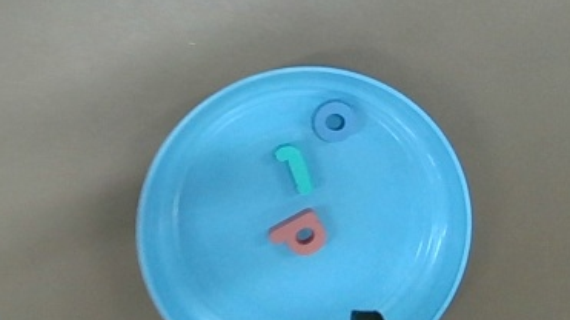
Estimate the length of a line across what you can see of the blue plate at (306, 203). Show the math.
Actual span ≈ 19.5 cm
Edges: (152, 298), (452, 152)
Span in the image = √((452 - 152)² + (298 - 152)²) = 334 px
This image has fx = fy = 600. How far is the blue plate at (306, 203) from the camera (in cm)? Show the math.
Distance from the camera = focal length · actual span / span in the image = 600 · 19.5 / 334 = 35.0 cm
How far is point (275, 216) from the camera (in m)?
0.367
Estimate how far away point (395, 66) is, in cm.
36.1
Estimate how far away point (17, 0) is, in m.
0.355
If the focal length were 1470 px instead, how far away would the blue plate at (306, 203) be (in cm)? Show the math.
Distance from the camera = focal length · actual span / span in the image = 1470 · 19.5 / 334 = 85.8 cm
